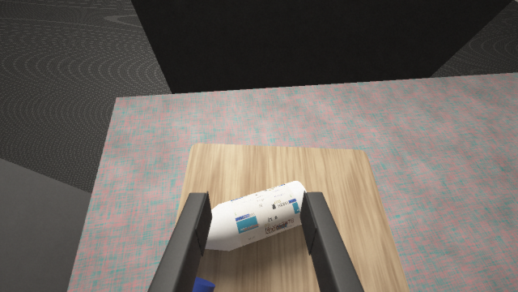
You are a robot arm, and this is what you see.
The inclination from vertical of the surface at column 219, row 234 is 59°.
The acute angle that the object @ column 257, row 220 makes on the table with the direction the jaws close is 18°.
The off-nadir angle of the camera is 30°.
